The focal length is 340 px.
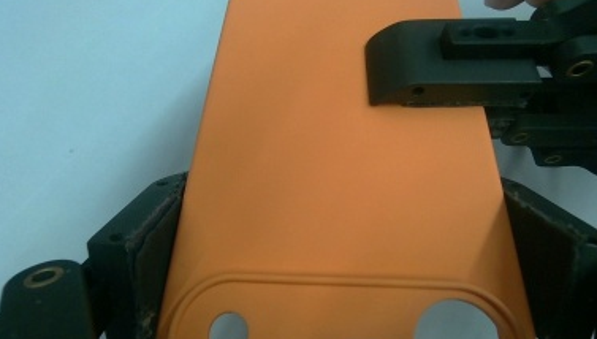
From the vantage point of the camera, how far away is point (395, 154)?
0.077 metres

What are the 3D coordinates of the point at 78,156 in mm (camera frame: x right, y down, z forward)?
(-105, -6, 164)

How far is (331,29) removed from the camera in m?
0.094

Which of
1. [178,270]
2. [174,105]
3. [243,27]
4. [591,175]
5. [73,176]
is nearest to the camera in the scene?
[178,270]

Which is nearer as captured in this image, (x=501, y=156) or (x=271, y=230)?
(x=271, y=230)

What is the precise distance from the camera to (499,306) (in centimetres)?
6.6

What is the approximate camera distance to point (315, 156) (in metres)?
0.078

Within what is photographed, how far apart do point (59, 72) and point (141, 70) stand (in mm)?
41

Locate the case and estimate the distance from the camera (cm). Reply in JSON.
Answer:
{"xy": [338, 162], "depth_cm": 7.7}

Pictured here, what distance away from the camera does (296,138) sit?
0.080 metres

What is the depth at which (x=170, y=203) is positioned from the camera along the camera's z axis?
0.074 metres

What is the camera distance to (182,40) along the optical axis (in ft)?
0.669

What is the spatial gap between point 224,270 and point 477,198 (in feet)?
0.181

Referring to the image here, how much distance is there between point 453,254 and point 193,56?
0.593ft

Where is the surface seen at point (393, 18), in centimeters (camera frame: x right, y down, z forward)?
(2.6, -4.2, 9.5)

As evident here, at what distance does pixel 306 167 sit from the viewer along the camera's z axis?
0.252 feet

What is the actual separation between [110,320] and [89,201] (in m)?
0.111

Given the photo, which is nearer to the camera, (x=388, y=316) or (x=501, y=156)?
(x=388, y=316)
